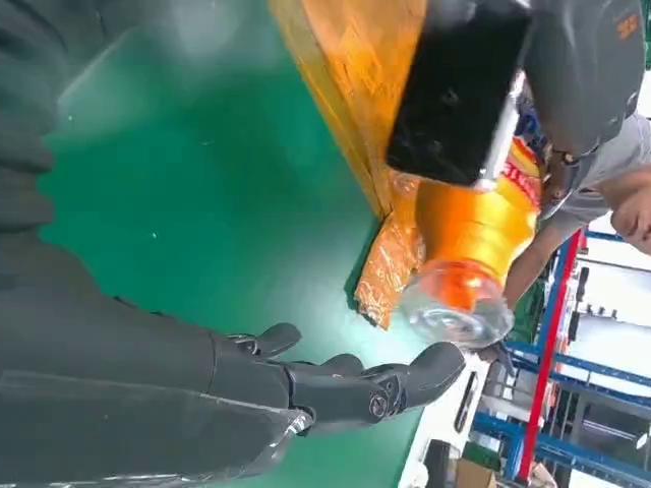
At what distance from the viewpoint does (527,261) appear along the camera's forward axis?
3.695 feet

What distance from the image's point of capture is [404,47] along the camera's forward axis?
0.475 metres

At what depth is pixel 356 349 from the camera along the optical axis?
22.06 inches

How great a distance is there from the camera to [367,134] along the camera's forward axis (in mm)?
466

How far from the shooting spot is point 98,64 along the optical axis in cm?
23.6
